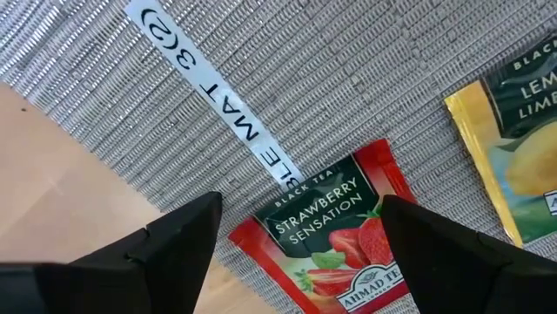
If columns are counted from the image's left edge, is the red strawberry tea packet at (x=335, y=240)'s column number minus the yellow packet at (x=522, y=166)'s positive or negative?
negative
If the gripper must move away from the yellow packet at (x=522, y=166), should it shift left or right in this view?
left
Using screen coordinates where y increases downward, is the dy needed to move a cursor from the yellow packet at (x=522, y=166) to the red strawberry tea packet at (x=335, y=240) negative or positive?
positive
